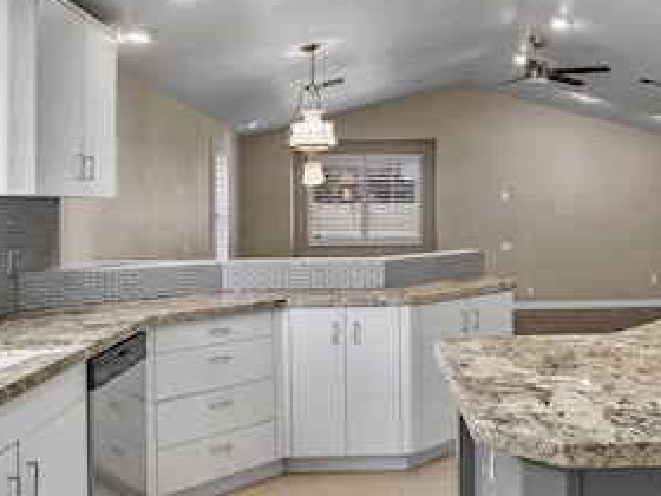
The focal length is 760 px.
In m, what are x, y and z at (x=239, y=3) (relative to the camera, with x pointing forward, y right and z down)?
(3.96, -0.46, -1.28)

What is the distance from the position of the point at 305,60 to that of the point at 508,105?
480 centimetres

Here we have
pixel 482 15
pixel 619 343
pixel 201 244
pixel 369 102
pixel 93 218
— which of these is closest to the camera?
pixel 619 343

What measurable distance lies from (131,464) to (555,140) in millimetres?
8104

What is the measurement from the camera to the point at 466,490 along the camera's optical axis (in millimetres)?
2060

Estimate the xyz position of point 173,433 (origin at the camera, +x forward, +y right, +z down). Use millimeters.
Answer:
(3313, -643, 768)

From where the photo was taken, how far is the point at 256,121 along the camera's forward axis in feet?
28.0

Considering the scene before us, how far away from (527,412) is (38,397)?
1417 mm

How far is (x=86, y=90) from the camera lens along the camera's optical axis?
10.7 feet

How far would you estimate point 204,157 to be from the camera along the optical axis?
7377 millimetres

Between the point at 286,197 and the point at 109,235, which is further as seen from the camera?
the point at 286,197

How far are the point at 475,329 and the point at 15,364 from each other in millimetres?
2489

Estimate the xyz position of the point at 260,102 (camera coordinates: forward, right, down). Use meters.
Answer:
(7.28, -0.64, -1.40)

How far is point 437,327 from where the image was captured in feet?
12.7

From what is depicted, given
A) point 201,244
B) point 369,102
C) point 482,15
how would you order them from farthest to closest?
1. point 369,102
2. point 201,244
3. point 482,15

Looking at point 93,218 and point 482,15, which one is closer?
point 93,218

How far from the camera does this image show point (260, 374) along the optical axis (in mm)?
3631

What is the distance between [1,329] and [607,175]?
8589 millimetres

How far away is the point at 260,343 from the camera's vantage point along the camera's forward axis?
3.62 m

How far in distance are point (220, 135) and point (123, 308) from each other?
493 centimetres

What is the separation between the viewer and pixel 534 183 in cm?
985

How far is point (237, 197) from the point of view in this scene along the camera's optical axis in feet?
31.7

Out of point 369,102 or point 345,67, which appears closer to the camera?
point 345,67
